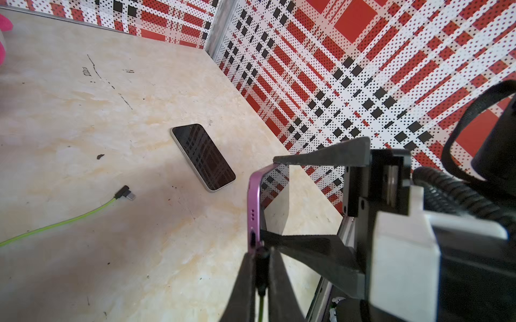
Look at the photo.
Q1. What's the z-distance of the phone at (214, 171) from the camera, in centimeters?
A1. approximately 35.8 cm

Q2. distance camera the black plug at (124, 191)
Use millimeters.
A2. approximately 255 mm

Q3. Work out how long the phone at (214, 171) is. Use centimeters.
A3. approximately 15.0 cm

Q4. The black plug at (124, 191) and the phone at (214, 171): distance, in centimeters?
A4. approximately 14.5 cm

